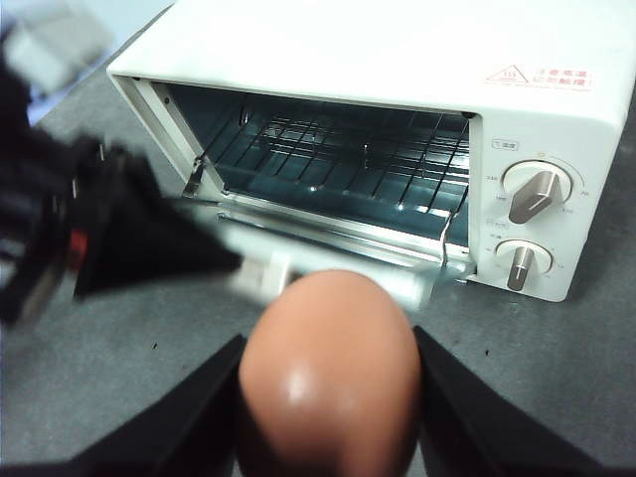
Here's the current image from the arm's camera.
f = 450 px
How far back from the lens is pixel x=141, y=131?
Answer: ~66.4 cm
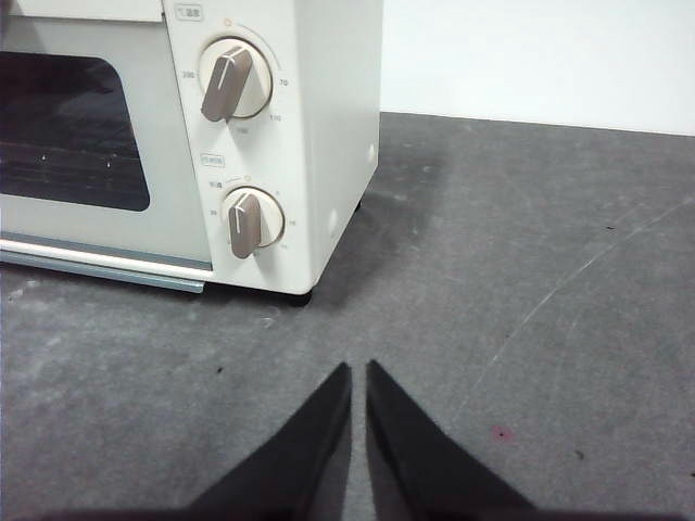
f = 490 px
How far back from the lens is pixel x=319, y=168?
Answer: ~27.4 cm
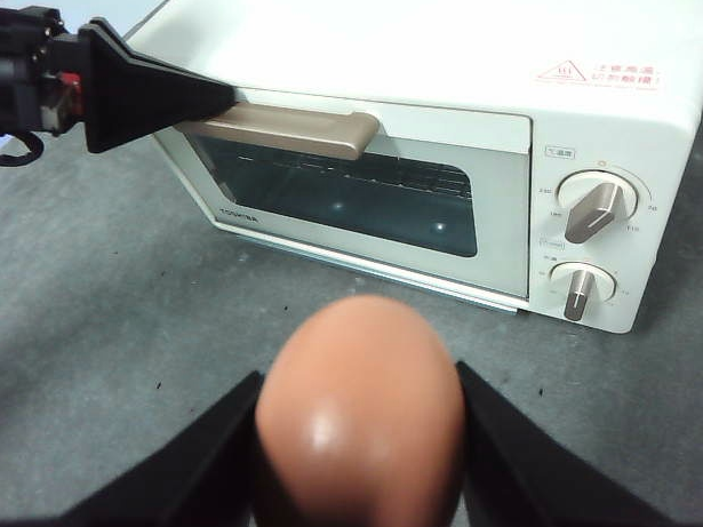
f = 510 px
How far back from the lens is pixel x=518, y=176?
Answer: ~26.7 cm
